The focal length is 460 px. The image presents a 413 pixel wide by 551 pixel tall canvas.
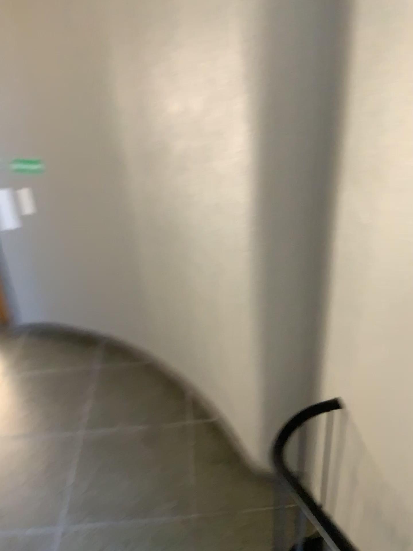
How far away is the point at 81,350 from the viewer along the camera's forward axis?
12.7 feet

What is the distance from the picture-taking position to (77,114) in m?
3.05

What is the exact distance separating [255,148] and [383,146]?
66cm

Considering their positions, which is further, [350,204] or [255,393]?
[255,393]

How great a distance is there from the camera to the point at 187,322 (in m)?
3.05

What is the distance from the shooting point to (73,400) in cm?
334

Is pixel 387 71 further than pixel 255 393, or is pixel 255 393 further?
pixel 255 393

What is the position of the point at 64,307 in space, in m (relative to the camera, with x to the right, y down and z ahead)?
(-1.23, 0.33, 4.03)

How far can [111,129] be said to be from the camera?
2910 mm

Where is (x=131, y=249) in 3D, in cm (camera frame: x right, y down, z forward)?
(-53, -14, 328)

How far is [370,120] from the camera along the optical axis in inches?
55.4

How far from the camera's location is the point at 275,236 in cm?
203

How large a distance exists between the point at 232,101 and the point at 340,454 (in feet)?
5.08

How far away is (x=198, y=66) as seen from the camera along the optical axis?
211 centimetres

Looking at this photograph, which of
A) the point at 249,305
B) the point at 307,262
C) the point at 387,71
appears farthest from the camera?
the point at 249,305

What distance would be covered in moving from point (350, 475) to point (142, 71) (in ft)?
7.28

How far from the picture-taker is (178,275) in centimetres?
294

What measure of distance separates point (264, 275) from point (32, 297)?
2675 millimetres

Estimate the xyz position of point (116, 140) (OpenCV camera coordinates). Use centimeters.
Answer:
(-57, -82, 293)

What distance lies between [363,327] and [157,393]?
83.2 inches

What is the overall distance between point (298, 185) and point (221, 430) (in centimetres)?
178

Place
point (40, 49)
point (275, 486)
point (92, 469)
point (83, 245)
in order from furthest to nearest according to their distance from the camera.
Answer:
point (83, 245), point (40, 49), point (92, 469), point (275, 486)
